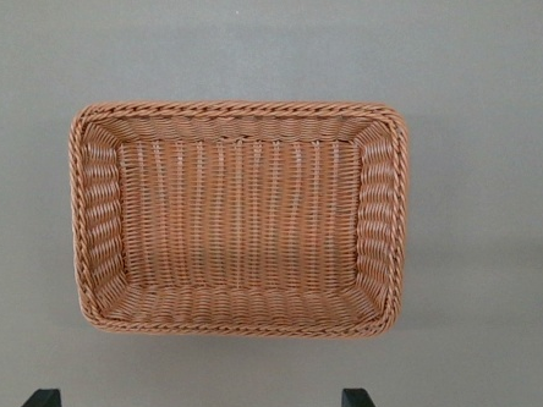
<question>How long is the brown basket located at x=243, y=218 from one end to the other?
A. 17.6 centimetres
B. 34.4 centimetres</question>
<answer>B</answer>
